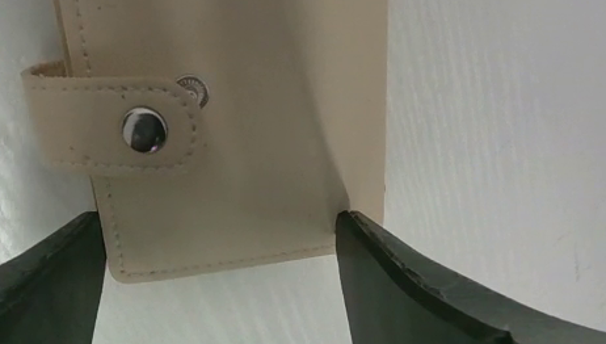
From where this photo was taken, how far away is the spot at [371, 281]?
About 11.8 cm

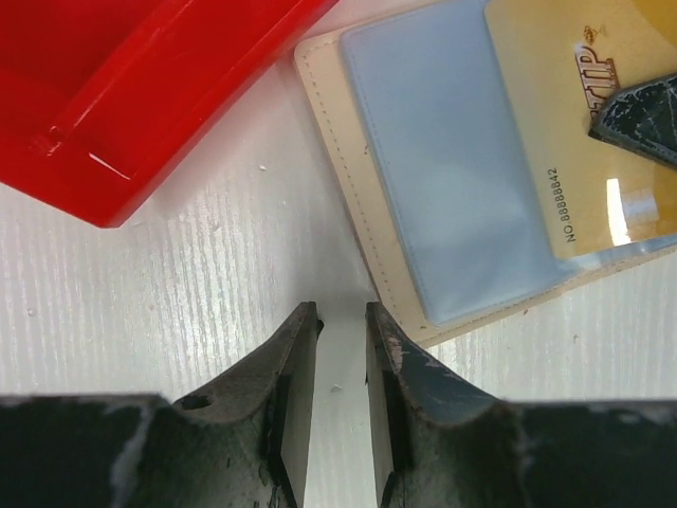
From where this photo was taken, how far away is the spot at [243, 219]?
About 14.9 cm

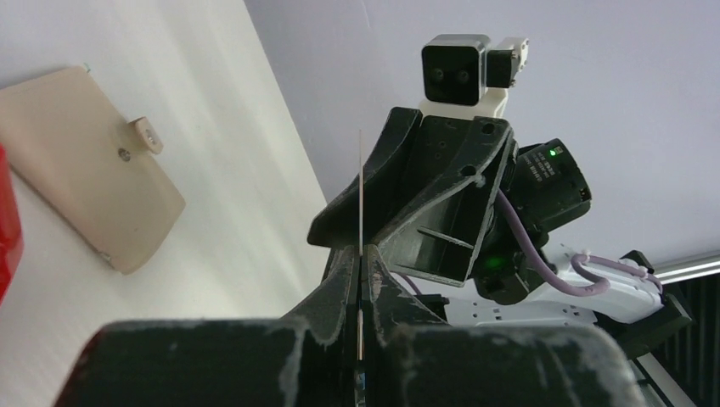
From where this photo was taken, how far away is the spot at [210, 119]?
About 35.4 cm

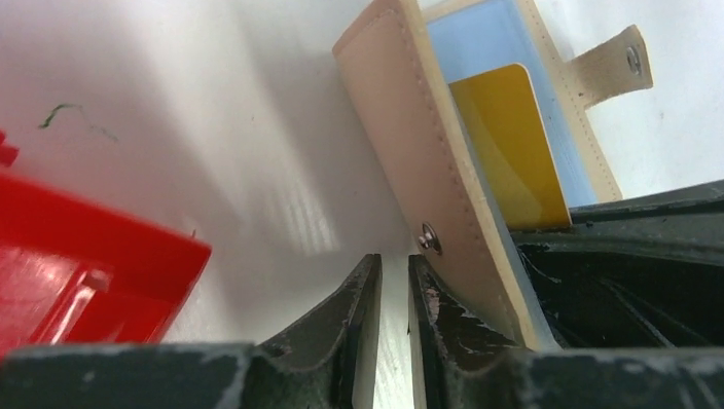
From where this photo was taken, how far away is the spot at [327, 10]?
About 14.5 cm

